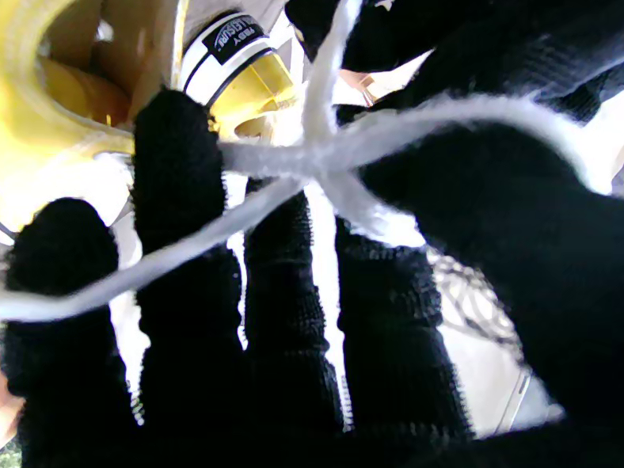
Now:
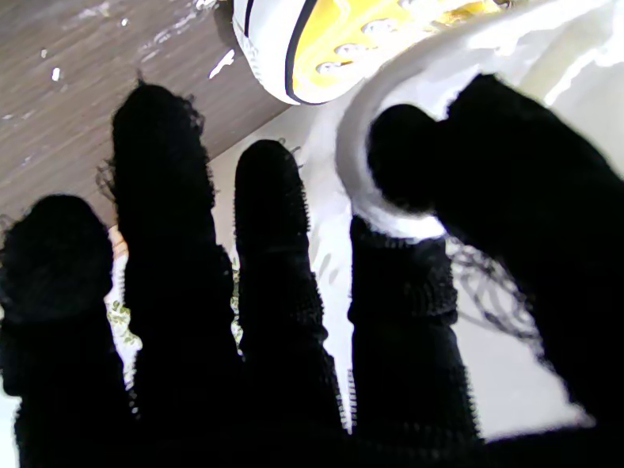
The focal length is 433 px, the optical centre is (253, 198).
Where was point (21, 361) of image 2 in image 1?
on the gripper
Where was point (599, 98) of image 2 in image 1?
hidden
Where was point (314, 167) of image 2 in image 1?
hidden
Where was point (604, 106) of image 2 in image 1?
hidden
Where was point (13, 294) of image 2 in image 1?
on the gripper
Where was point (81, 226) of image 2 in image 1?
on the gripper
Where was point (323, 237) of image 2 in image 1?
hidden
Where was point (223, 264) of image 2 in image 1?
on the gripper
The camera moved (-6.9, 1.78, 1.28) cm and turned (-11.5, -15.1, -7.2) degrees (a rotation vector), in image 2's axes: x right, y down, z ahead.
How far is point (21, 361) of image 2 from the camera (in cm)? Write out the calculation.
In image 1: it moves with the camera, so can't triangulate
Estimated depth ≈ 8.5 cm
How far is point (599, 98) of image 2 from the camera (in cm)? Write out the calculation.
In image 1: hidden, so can't triangulate
Estimated depth ≈ 54.0 cm
